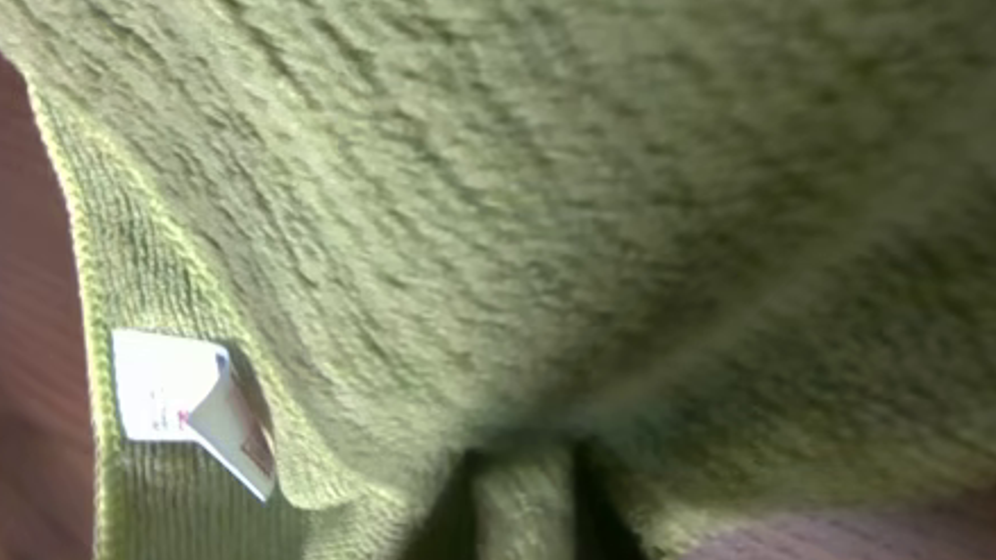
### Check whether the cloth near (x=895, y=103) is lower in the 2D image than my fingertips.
no

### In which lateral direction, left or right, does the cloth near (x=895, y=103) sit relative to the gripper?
right

